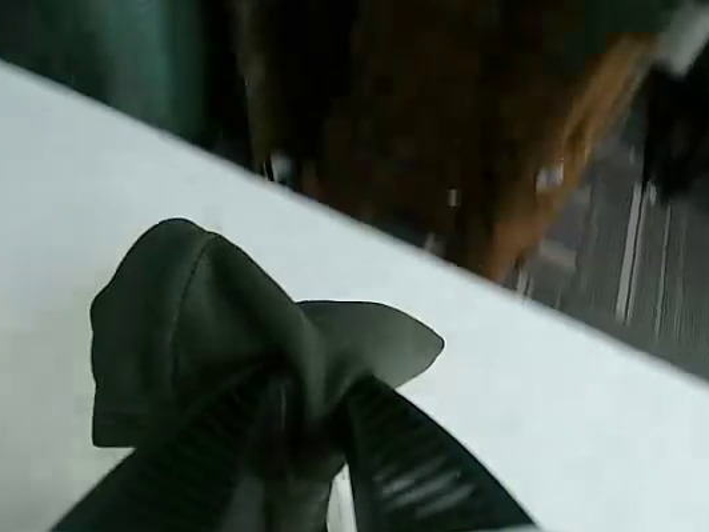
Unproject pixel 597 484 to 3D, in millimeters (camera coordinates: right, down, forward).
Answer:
(171, 154, 421)

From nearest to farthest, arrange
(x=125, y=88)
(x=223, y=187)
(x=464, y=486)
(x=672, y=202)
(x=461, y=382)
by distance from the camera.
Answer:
(x=464, y=486) < (x=461, y=382) < (x=223, y=187) < (x=125, y=88) < (x=672, y=202)

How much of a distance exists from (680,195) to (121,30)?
59.05 inches

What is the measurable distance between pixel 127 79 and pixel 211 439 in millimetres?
1372

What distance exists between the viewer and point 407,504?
0.290ft

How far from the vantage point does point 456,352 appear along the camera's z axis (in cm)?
46.8

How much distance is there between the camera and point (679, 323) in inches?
56.49

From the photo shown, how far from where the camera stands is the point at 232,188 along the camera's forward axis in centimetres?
53.0

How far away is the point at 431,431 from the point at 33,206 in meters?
0.470

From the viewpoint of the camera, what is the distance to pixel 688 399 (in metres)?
0.476

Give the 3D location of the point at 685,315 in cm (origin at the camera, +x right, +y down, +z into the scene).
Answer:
(79.2, 11.9, 145.5)

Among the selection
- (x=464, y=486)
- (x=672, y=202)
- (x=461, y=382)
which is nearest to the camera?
(x=464, y=486)

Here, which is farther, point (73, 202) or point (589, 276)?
point (589, 276)

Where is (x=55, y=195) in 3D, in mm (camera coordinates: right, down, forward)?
(-246, -58, 494)

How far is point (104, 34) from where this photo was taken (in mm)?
1192

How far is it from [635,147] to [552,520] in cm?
167.4

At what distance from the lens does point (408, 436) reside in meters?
0.107

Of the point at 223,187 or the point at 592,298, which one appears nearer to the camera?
the point at 223,187

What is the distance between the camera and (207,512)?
0.279ft

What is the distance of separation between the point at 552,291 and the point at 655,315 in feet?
0.805

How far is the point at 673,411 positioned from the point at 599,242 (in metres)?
1.168

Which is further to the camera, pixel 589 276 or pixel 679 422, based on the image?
pixel 589 276

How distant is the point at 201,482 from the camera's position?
0.092 meters
